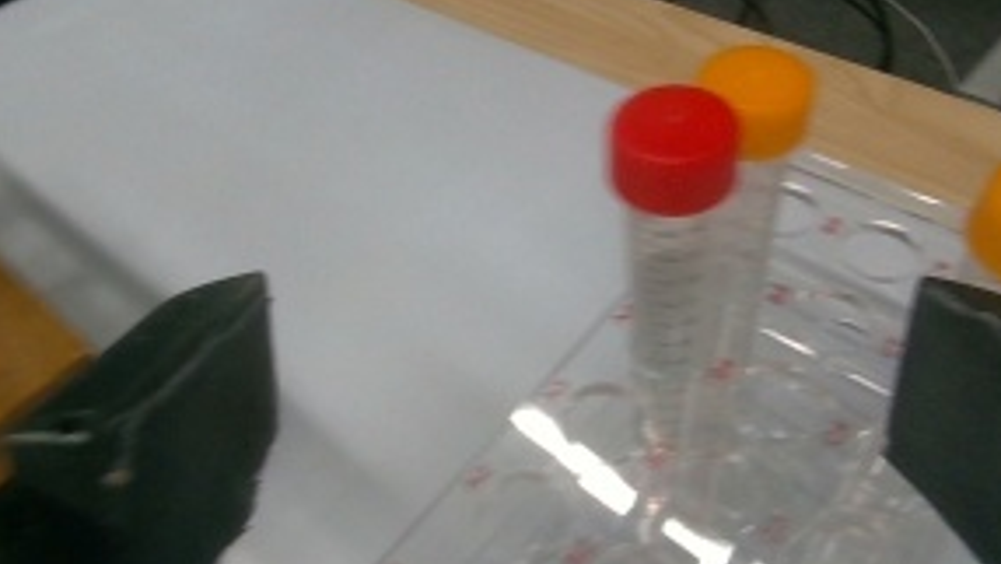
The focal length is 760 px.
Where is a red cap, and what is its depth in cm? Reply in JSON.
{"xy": [673, 124], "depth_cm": 11.8}
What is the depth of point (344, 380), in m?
0.249
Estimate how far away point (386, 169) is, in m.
0.316
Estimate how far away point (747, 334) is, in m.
0.157
